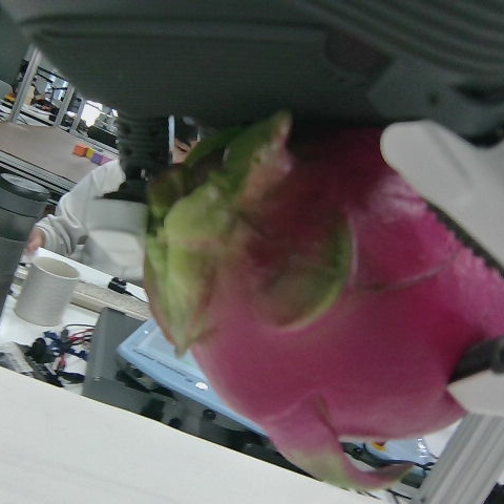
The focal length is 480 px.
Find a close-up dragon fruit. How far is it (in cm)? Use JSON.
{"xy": [329, 307], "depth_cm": 9.9}
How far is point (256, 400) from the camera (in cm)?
11.4
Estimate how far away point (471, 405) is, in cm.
10.7
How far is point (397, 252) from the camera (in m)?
0.101
